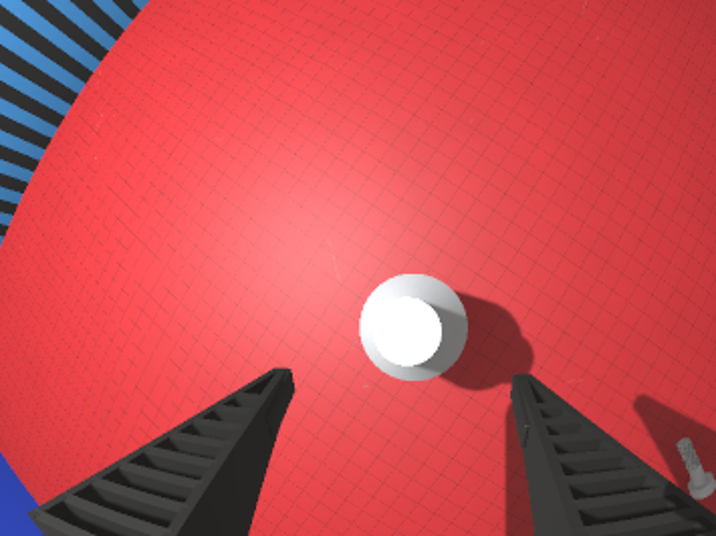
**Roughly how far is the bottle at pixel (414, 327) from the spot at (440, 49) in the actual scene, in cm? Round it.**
25 centimetres

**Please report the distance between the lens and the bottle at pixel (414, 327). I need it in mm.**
186 millimetres

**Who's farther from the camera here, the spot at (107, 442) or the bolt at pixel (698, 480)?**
the spot at (107, 442)

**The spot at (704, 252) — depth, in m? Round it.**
0.26 metres

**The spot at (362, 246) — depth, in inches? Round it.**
13 inches

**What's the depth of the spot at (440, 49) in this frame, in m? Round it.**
0.32 metres

